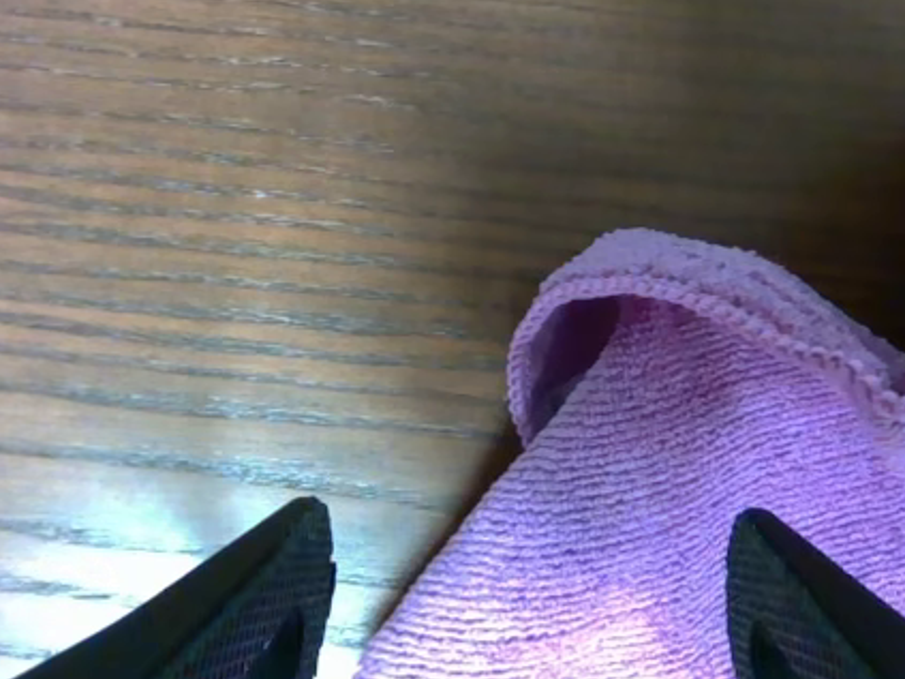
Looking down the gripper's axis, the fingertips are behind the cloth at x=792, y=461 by 2.1 inches.
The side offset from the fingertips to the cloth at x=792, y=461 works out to 2.3 inches right.
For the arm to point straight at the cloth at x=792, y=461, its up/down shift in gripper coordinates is 0.9 inches down.
